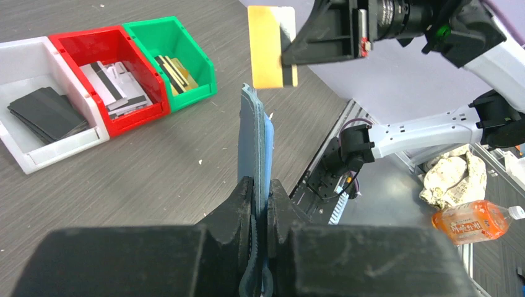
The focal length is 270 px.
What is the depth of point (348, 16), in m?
0.292
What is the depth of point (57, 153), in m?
0.393
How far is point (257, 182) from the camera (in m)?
0.109
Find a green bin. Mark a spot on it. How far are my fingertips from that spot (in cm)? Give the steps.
Where the fingertips would meet: at (257, 182), depth ≈ 14.9 cm
Green bin: at (161, 36), depth ≈ 57.0 cm
Ahead = object depth - fingertip depth = 57.0 - 14.9 = 42.1 cm
Right of the fingertips ≈ -21.4 cm
Down from the fingertips ≈ -26.1 cm
Straight-line distance = sqrt(ahead^2 + right^2 + down^2) = sqrt(42.1^2 + (-21.4)^2 + (-26.1)^2) = 54.0 cm
